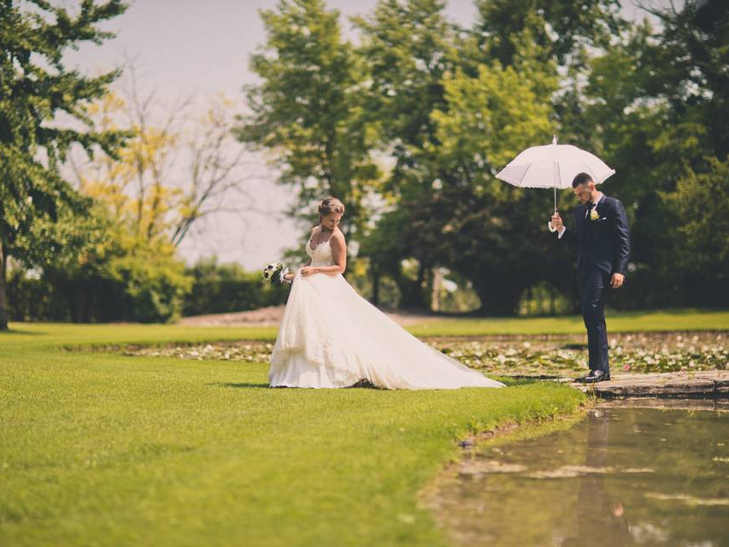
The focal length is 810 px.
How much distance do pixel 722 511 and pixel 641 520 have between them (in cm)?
51

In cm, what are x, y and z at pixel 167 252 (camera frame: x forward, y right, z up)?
(4314, -1047, 111)

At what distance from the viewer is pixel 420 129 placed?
43.9 metres

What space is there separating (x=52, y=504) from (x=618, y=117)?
125ft

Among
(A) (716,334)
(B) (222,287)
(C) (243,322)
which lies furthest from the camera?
(B) (222,287)

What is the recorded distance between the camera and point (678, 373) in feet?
34.3

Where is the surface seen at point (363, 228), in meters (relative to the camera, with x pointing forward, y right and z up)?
(47.45, -0.05, 2.61)

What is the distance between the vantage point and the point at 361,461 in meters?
4.97

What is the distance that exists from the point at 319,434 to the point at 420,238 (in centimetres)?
3038

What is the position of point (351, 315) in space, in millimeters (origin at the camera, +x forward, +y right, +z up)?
(9522, -151, -495)

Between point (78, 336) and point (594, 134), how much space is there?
2718 centimetres

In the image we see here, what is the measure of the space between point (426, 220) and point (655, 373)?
26.5 metres

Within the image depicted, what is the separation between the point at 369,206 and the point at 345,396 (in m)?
40.4

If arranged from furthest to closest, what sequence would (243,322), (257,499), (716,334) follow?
(243,322) > (716,334) > (257,499)

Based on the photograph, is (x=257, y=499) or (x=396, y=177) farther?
(x=396, y=177)

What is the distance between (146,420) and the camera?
6.52 meters

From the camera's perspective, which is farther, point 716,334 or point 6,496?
point 716,334

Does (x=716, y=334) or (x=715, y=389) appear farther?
(x=716, y=334)

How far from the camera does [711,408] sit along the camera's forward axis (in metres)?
8.40

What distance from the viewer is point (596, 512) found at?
4.46 meters

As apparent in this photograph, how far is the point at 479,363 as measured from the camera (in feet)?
44.2

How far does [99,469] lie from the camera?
4789 mm

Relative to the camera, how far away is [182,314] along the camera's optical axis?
135 feet
